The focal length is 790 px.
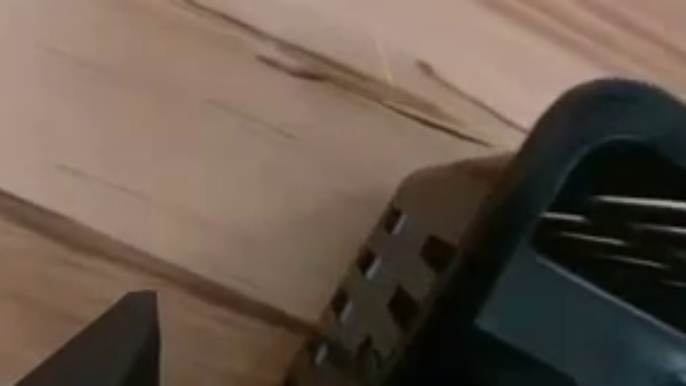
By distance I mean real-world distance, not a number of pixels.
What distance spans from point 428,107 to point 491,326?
0.122ft

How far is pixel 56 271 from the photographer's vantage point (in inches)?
4.46

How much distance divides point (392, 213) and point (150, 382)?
0.04m

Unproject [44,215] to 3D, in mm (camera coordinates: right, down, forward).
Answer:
(-44, 3, 111)

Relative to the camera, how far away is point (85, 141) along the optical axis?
111mm

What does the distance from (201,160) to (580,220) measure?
2.07 inches

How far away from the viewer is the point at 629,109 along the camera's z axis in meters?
0.08

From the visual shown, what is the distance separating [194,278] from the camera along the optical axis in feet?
0.39

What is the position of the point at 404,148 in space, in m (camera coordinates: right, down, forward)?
(0.009, -0.007, 0.125)

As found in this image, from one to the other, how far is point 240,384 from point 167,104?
1.80 inches

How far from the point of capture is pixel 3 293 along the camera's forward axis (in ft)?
0.36

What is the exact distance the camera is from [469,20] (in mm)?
124

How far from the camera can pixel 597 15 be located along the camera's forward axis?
5.11 inches

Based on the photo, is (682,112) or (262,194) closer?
(682,112)

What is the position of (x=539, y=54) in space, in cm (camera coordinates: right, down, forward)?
(3.0, -2.1, 12.8)

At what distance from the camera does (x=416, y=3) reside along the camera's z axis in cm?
12.1

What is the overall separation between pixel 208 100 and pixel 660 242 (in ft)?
0.20

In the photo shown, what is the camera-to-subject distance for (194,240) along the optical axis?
11.9 centimetres

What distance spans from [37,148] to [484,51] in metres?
0.07

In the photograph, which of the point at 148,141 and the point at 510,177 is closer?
the point at 510,177
